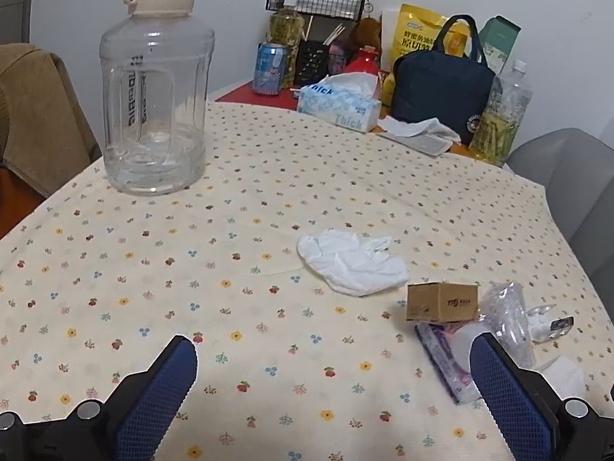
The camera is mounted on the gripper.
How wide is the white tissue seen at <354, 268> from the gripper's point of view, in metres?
0.088 m
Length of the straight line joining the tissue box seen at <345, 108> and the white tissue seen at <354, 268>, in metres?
0.391 m
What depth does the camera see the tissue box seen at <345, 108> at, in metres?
0.571 m
